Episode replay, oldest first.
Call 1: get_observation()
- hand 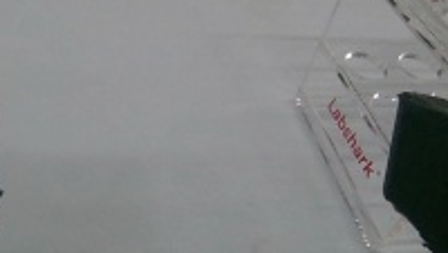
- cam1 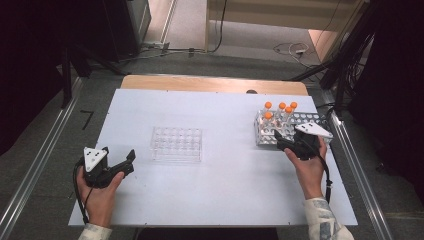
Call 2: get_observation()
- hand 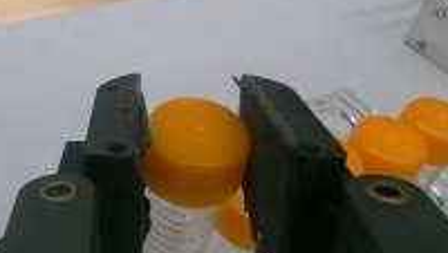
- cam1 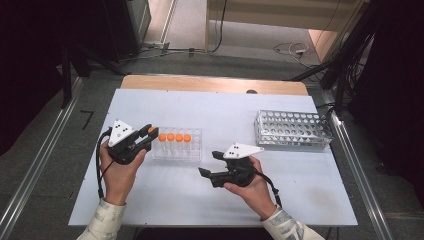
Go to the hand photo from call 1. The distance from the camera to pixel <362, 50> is 21.4 centimetres.
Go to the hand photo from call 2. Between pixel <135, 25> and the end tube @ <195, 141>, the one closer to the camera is the end tube @ <195, 141>.
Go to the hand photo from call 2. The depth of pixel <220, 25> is 40.9 centimetres.
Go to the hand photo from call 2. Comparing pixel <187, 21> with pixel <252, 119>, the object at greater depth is pixel <187, 21>.
